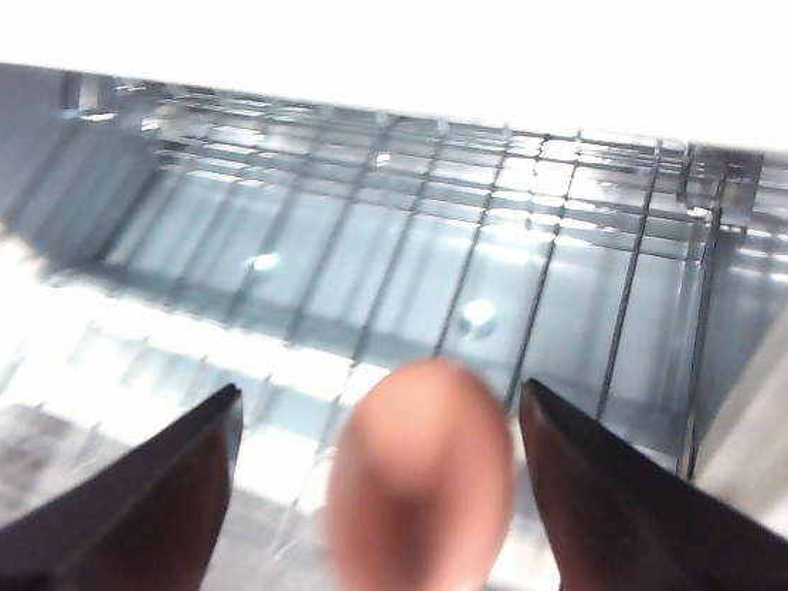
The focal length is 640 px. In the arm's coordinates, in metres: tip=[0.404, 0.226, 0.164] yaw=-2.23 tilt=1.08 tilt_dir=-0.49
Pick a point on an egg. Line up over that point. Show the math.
Egg: at (420, 486)
Going straight down, the gripper lands at: (405, 434)
Gap right in the picture ≈ 0.003 m
Gap up in the picture ≈ -0.012 m
Picture right, in the arm's axes = (cos(yaw), sin(yaw)) = (cos(-2.23), sin(-2.23)) = (-0.612, -0.790)
Picture up, in the arm's axes = (-sin(yaw), cos(yaw)) = (0.790, -0.612)
Move = gap right × picture right + gap up × picture up = 0.003 × (-0.612, -0.790) + (-0.012) × (0.790, -0.612) = (-0.011, 0.005) m
Goal = tip + move = (0.404, 0.226) + (-0.011, 0.005) = (0.393, 0.231) m
Distance to move = √((-0.011)² + 0.005²) = 0.012 m
Lined up to begin with (within 0.02 m)? 0.012 < 0.02, so yes
